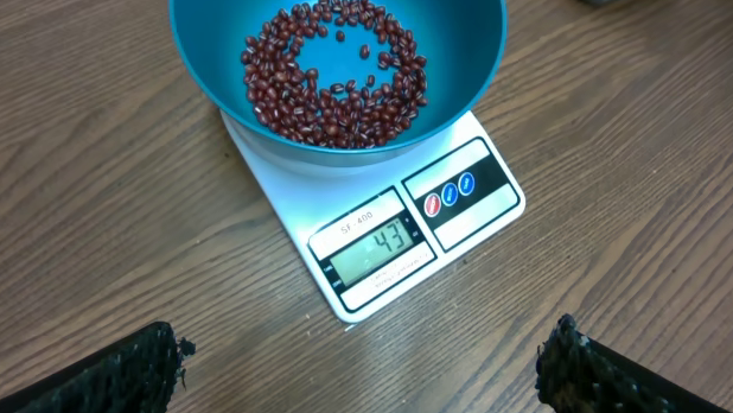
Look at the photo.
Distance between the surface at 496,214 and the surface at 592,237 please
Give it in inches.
3.2 in.
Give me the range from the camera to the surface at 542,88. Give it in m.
0.309 m.
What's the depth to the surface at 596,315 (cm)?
26.5 cm.
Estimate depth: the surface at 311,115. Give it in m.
0.234 m.
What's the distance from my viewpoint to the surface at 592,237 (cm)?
27.9 cm.
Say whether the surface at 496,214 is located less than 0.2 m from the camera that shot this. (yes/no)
No.
